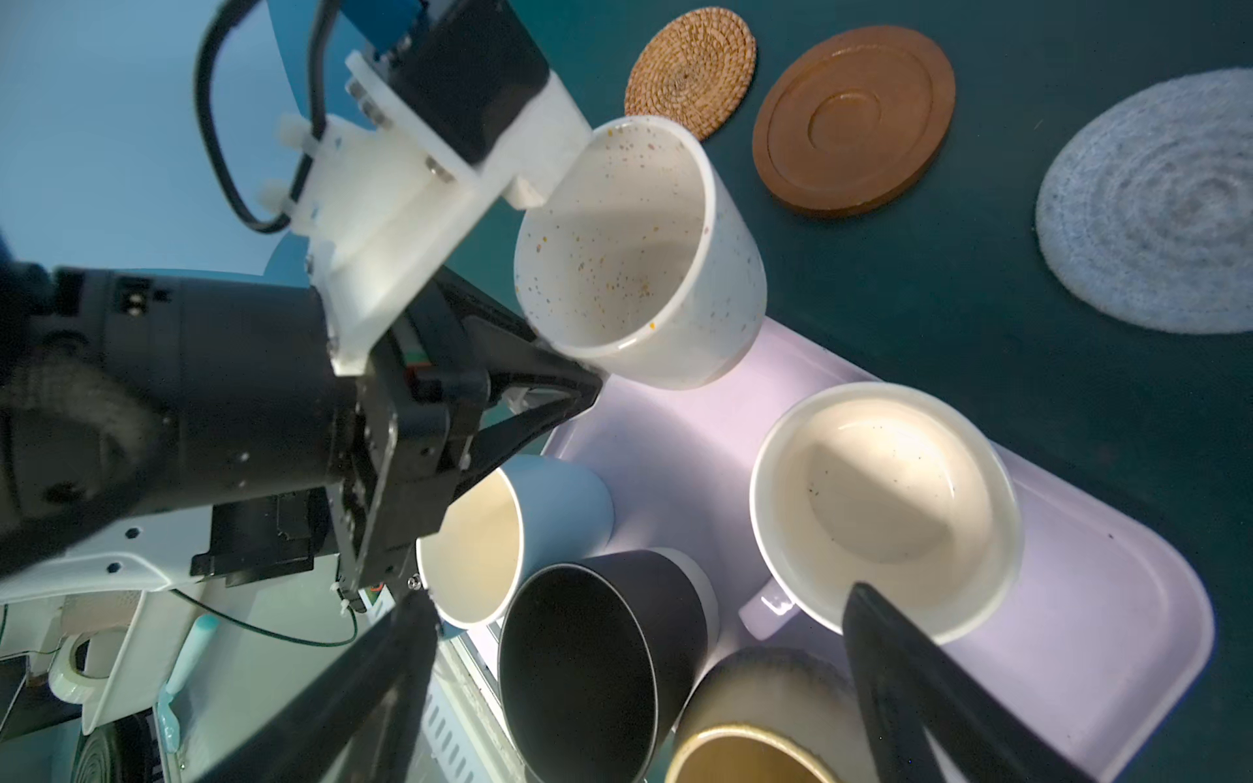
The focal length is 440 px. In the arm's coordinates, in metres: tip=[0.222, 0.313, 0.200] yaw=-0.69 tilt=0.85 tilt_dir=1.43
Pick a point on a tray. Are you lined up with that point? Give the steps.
Tray: pixel (1090, 650)
Going straight down, the gripper lands at: (789, 523)
Gap right in the picture ≈ 0.119 m
Gap up in the picture ≈ -0.043 m
Picture right, in the arm's axes = (cos(yaw), sin(yaw)) = (cos(-0.69), sin(-0.69)) = (0.771, -0.637)
Picture up, in the arm's axes = (-sin(yaw), cos(yaw)) = (0.637, 0.771)
Move = gap right × picture right + gap up × picture up = 0.119 × (0.771, -0.637) + (-0.043) × (0.637, 0.771) = (0.064, -0.109) m
New position = tip + move = (0.222, 0.313) + (0.064, -0.109) = (0.286, 0.204) m
Length of the move = √(0.064² + (-0.109)²) = 0.126 m
Lined up (within 0.02 m)? 0.126 ≥ 0.02, so no
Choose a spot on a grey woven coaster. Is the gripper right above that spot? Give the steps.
Grey woven coaster: pixel (1146, 191)
Going straight down, the gripper lands at: (789, 523)
Gap right in the picture ≈ 0.168 m
Gap up in the picture ≈ 0.140 m
Picture right, in the arm's axes = (cos(yaw), sin(yaw)) = (cos(-0.69), sin(-0.69)) = (0.771, -0.637)
Picture up, in the arm's axes = (-sin(yaw), cos(yaw)) = (0.637, 0.771)
Move = gap right × picture right + gap up × picture up = 0.168 × (0.771, -0.637) + 0.140 × (0.637, 0.771) = (0.219, 0.001) m
New position = tip + move = (0.222, 0.313) + (0.219, 0.001) = (0.441, 0.314) m
Length of the move = √(0.219² + 0.001²) = 0.219 m
Lined up (within 0.02 m)? 0.219 ≥ 0.02, so no
